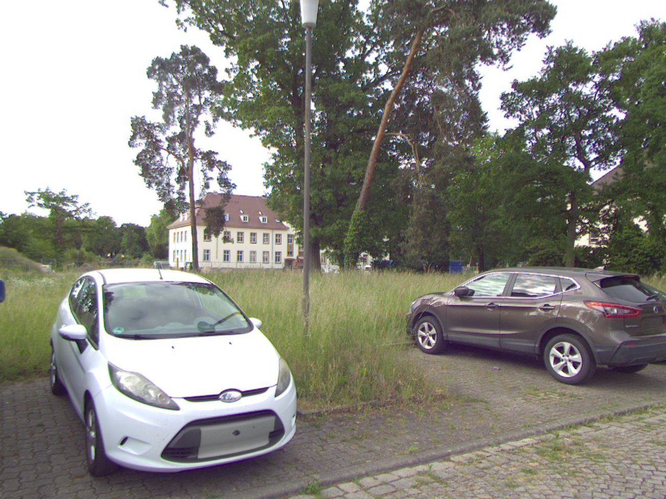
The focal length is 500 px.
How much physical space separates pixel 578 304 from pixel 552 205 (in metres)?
39.2

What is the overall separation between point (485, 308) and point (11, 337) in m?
7.19

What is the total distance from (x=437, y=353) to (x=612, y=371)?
105 inches

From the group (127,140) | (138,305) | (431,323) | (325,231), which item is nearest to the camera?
(138,305)

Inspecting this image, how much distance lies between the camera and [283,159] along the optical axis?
34526 millimetres

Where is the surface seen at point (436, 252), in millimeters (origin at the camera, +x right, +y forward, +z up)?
(12076, 60542, -386)

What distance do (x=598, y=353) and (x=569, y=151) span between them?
37.5 m

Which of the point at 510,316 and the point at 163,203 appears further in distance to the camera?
the point at 163,203

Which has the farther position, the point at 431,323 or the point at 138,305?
the point at 431,323

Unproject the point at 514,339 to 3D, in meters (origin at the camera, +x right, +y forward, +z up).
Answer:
(2.78, 7.99, -1.34)

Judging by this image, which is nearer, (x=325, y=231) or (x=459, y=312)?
(x=459, y=312)

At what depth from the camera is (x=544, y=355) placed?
7.55 metres

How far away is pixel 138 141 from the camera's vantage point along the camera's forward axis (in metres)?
46.6

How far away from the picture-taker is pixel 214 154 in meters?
47.7

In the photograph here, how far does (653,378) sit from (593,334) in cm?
143

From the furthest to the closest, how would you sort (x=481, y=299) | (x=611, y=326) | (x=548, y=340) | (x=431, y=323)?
(x=431, y=323)
(x=481, y=299)
(x=548, y=340)
(x=611, y=326)

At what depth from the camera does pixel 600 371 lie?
803cm

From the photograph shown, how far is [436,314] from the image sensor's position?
9232 millimetres

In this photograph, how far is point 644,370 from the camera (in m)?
8.21

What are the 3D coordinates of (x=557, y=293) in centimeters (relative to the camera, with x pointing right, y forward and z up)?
(324, 757, -62)

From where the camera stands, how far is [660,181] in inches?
1408

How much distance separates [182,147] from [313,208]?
20.6 meters

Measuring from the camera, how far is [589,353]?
23.3ft
